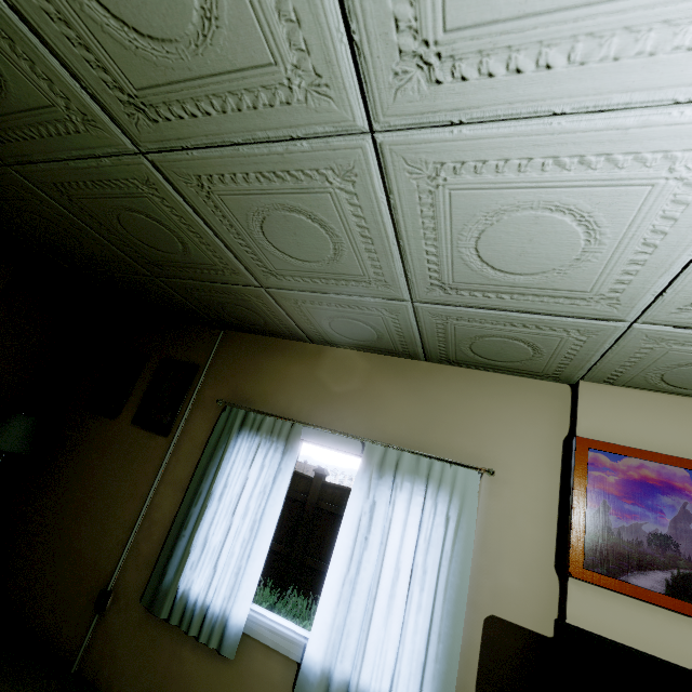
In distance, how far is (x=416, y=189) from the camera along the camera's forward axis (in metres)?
1.20

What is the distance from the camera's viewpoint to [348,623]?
2.11 metres

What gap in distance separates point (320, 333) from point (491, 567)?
192cm

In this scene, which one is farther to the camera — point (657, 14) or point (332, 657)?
point (332, 657)

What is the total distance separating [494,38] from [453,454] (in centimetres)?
220

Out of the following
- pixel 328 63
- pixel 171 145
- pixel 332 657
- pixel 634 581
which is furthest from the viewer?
pixel 332 657

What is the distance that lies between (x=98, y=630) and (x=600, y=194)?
400cm

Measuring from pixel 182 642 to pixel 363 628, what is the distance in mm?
1334

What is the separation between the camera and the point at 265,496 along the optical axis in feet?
8.52

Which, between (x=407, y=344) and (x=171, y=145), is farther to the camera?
(x=407, y=344)

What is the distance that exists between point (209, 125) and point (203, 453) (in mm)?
2474

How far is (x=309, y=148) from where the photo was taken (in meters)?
1.17

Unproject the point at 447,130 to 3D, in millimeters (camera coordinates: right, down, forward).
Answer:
(287, -612, 981)

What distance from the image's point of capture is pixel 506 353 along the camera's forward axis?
7.14ft

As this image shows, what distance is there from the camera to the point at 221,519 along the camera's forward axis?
2.61 metres

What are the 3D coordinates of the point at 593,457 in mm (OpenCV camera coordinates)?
(1435, 650, 2010)

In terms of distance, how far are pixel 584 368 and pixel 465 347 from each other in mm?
684

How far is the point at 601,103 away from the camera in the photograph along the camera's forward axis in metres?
0.82

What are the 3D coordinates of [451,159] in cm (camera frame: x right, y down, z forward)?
(32, -57, 106)

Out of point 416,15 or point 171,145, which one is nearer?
point 416,15

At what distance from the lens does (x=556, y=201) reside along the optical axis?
109 cm

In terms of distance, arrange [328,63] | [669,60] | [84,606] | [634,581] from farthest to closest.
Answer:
[84,606]
[634,581]
[328,63]
[669,60]

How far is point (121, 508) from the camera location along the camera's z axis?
296 cm
